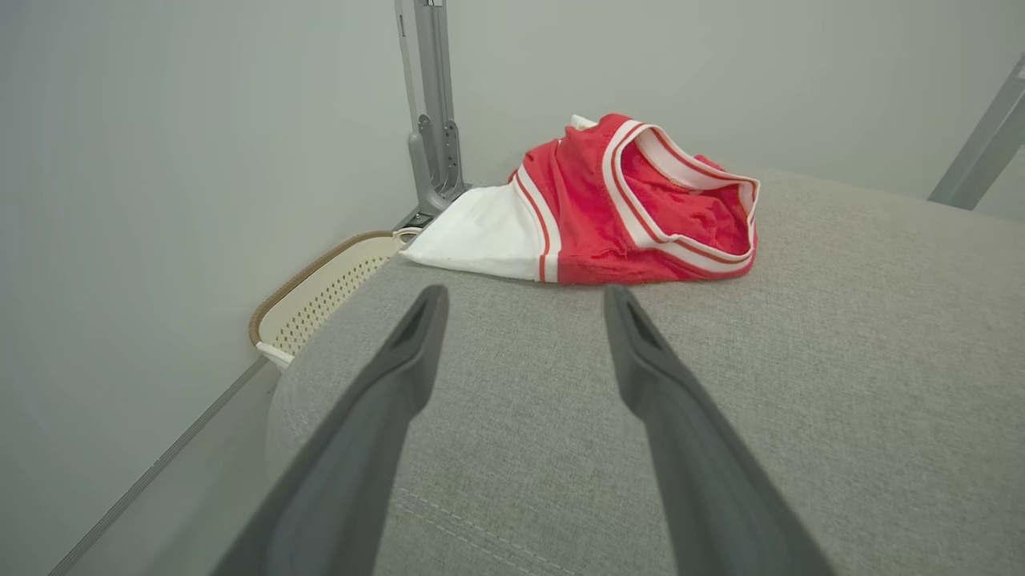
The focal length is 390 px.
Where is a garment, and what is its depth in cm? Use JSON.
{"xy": [625, 208], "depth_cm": 27.6}
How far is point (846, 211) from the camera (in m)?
0.363
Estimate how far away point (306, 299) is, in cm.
61.6
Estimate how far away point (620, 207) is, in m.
0.278
